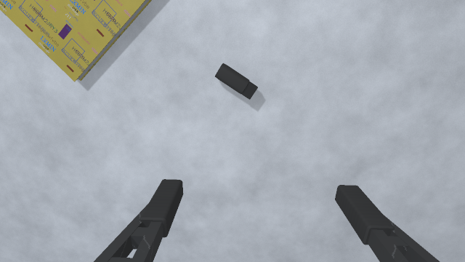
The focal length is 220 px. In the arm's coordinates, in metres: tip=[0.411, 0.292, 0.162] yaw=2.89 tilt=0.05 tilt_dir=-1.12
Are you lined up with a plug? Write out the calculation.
Plug: at (236, 81)
Going straight down, the gripper lands at: (249, 101)
Gap right in the picture ≈ -0.017 m
Gap up in the picture ≈ 0.026 m
Picture right, in the arm's axes = (cos(yaw), sin(yaw)) = (cos(2.89), sin(2.89)) = (-0.969, 0.249)
Picture up, in the arm's axes = (-sin(yaw), cos(yaw)) = (-0.249, -0.969)
Move = gap right × picture right + gap up × picture up = -0.017 × (-0.969, 0.249) + 0.026 × (-0.249, -0.969) = (0.010, -0.029) m
New position = tip + move = (0.411, 0.292) + (0.010, -0.029) = (0.421, 0.263) m
Distance to move = √(0.010² + (-0.029)²) = 0.031 m
Lined up (within 0.02 m)? 0.031 ≥ 0.02, so no
